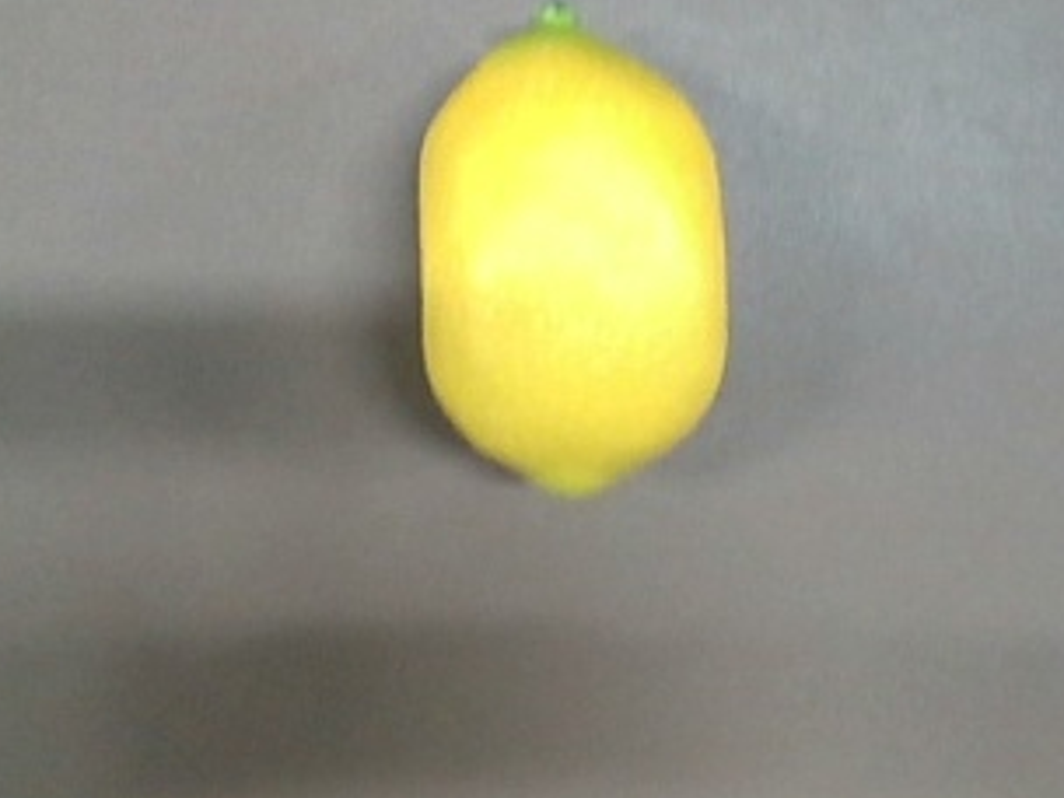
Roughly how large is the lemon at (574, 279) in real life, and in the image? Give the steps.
Actual size ≈ 8.3 cm
Endpoints: (574, 19), (574, 495)
Size in pixels = 495 - 19 = 476 px
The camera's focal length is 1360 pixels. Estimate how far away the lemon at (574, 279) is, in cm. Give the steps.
Depth = focal length * actual size / size in pixels = 1360 * 8.3 / 476 = 23.7 cm
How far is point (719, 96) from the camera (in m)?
0.276
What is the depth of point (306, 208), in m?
0.276
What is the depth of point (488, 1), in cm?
27.3
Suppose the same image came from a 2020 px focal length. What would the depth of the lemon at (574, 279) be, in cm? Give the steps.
Depth = focal length * actual size / size in pixels = 2020 * 8.3 / 476 = 35.2 cm
